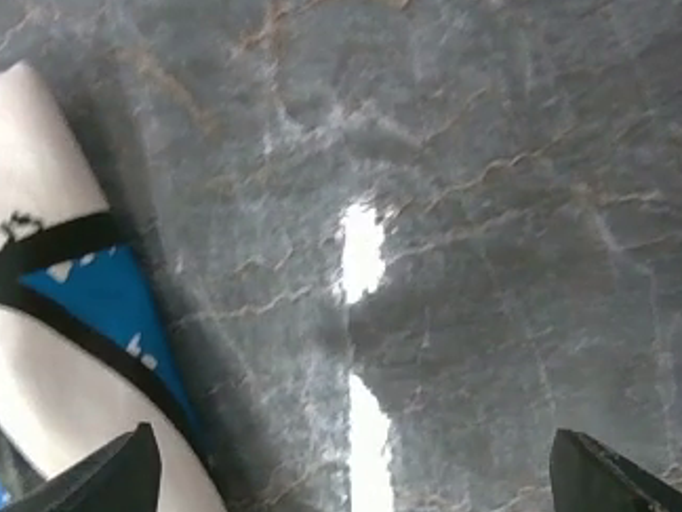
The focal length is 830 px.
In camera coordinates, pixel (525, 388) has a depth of 17 cm.
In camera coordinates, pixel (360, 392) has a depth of 19 cm.
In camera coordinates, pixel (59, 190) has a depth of 18 cm.
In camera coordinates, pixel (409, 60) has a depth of 17 cm.
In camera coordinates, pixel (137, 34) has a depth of 19 cm.
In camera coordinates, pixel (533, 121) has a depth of 16 cm.
